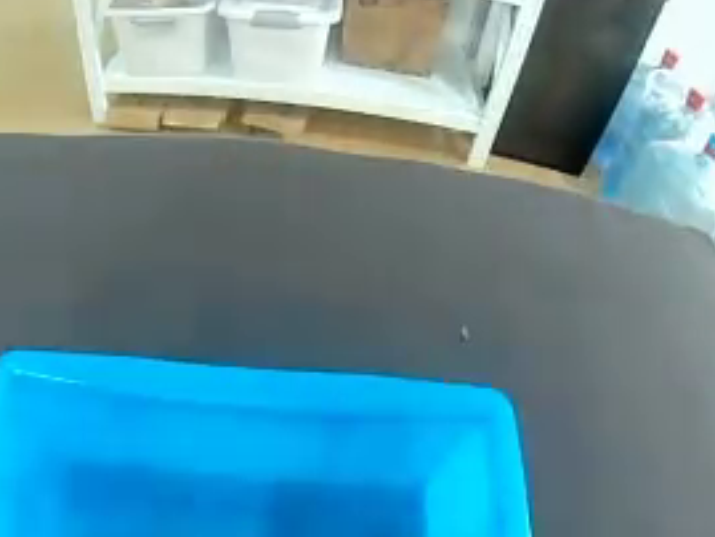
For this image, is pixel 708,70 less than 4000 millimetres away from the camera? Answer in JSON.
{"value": true}
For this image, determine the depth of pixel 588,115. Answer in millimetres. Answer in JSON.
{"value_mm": 1451}
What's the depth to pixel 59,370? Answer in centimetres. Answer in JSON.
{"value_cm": 15.4}
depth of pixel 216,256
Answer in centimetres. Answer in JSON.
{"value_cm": 28.6}
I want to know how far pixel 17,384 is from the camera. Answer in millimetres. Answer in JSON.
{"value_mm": 151}
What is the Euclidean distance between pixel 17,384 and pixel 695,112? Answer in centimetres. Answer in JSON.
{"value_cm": 154.9}
